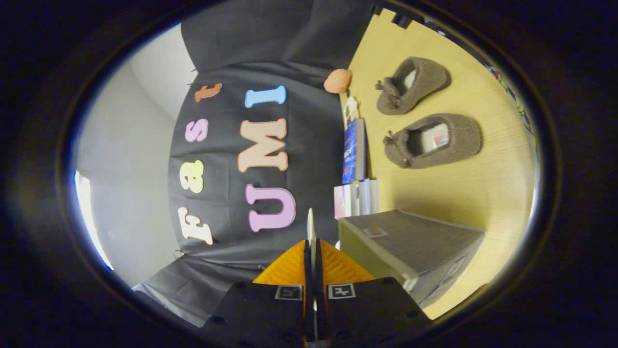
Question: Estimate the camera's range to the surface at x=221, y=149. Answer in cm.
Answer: approximately 90.4 centimetres

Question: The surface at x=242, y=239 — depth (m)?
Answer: approximately 0.914 metres

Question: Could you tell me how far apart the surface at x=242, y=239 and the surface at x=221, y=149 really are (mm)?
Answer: approximately 697 millimetres

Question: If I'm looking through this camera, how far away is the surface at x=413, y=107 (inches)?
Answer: approximately 11.0 inches

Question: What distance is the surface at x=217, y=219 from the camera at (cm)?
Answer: approximately 89.8 centimetres

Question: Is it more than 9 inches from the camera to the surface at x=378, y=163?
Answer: yep

